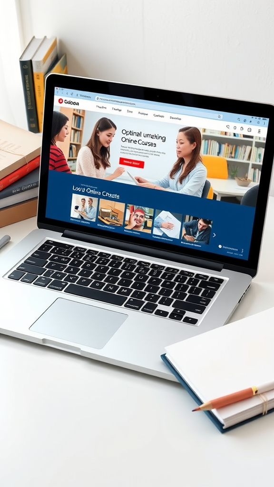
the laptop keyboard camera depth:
105.5cm
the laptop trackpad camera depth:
98.7cm
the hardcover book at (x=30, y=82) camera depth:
144.0cm
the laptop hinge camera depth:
111.5cm
